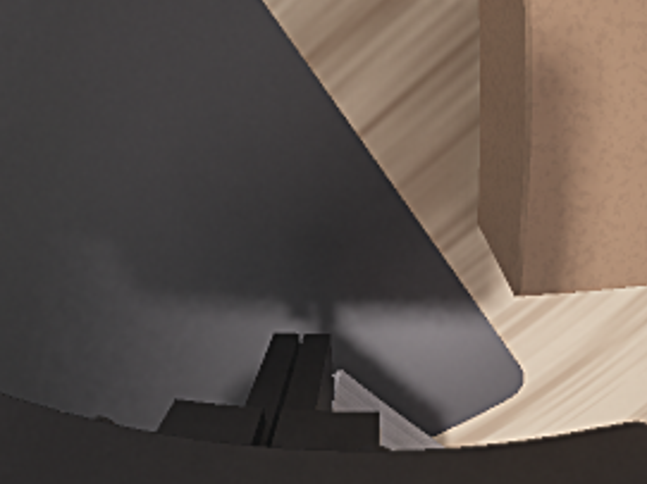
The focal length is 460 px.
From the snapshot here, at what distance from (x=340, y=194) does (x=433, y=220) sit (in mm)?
23

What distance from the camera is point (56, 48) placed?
0.11 metres

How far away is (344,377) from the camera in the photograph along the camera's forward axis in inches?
5.01

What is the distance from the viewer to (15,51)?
111mm

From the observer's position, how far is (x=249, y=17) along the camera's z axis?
99 mm

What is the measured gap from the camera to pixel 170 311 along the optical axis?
0.13 meters

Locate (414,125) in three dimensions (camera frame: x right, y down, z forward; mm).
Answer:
(21, -27, 102)

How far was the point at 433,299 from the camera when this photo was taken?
117 mm

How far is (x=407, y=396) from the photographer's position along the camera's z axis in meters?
0.13

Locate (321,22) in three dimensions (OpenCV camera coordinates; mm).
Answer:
(-1, -50, 97)

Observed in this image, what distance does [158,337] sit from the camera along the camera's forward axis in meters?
0.14
